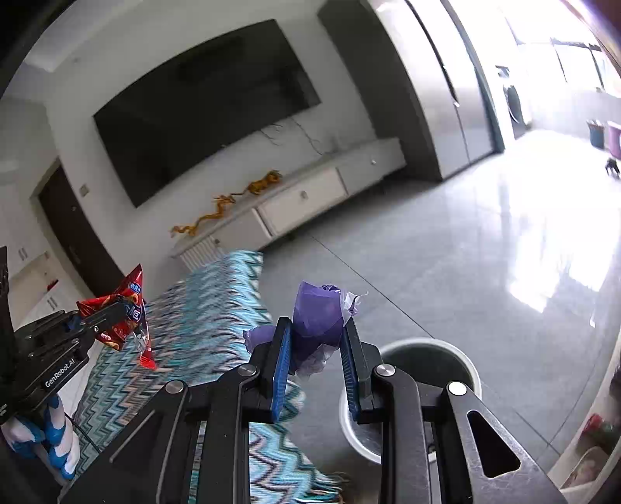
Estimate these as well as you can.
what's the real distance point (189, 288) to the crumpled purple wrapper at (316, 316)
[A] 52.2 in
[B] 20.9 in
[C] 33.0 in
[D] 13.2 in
B
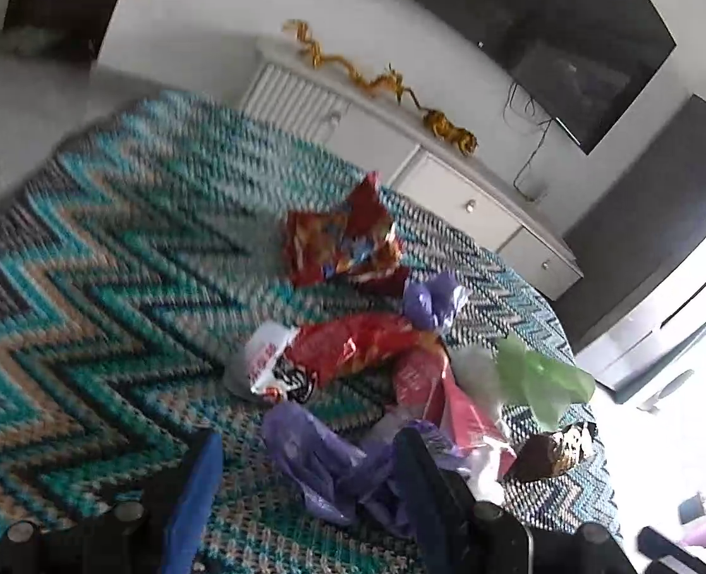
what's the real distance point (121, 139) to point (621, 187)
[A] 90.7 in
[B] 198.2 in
A
